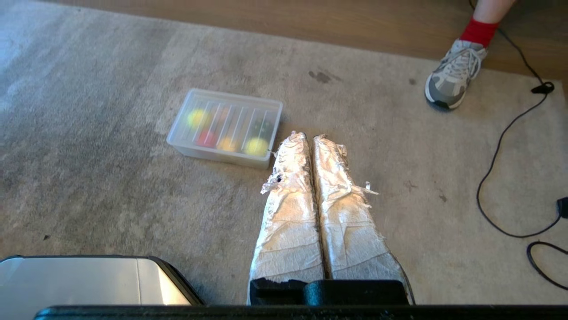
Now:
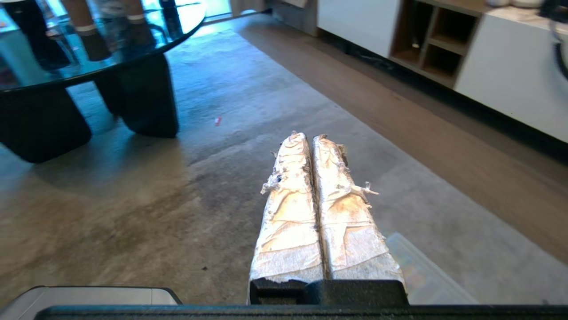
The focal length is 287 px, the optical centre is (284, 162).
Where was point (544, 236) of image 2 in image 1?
[477, 127]
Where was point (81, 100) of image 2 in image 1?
out of view
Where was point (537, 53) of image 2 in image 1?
out of view
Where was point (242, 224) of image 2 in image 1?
[171, 154]
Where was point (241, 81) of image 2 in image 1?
out of view
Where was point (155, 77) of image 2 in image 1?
out of view
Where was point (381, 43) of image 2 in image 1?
out of view
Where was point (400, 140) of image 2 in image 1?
[344, 35]
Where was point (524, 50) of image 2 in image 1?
out of view
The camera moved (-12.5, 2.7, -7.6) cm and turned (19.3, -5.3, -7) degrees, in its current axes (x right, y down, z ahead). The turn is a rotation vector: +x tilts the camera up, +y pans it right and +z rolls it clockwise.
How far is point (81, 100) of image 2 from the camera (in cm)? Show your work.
Same point in image 1: out of view, so can't triangulate
Depth by eye ≈ 142.1 cm
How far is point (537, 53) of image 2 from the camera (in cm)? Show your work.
Same point in image 1: out of view, so can't triangulate
Depth by eye ≈ 95.0 cm
